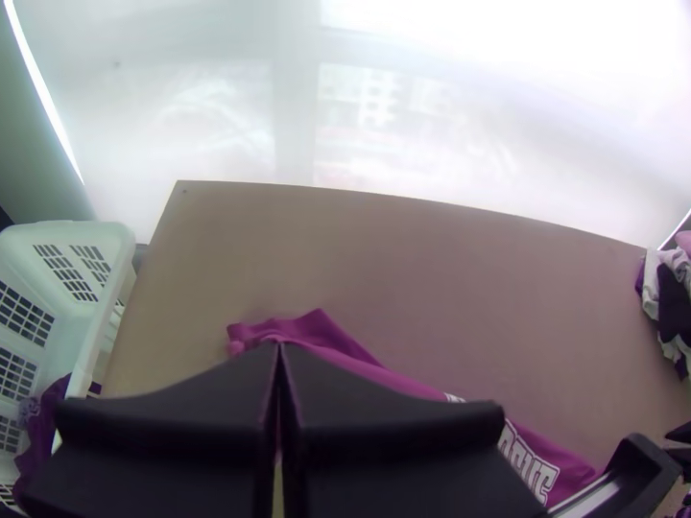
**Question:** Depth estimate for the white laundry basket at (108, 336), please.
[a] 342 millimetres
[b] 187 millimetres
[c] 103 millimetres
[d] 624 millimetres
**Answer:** a

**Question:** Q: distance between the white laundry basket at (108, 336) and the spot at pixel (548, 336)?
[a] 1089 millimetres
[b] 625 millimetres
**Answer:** b

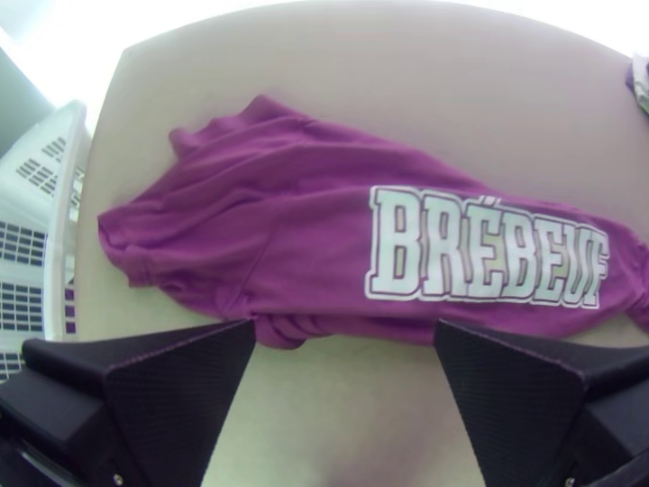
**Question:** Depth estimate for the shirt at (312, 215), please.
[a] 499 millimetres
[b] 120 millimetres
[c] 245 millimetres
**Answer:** c

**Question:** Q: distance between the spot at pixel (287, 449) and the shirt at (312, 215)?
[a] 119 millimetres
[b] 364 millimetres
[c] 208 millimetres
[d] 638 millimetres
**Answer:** c

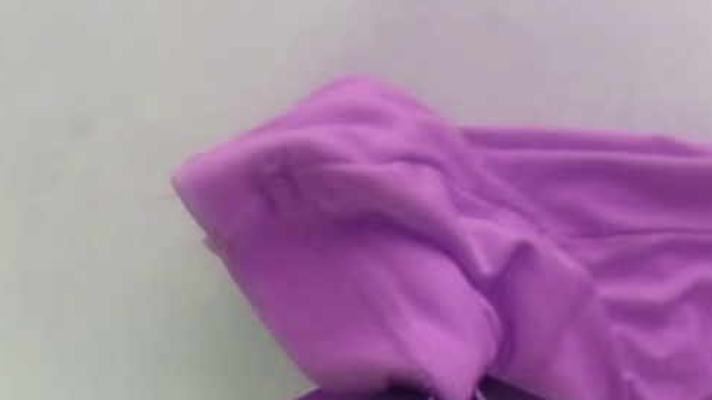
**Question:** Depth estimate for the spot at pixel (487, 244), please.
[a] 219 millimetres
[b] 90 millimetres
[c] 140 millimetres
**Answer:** c

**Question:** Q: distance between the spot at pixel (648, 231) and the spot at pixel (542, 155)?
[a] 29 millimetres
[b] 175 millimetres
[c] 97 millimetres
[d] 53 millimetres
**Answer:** d

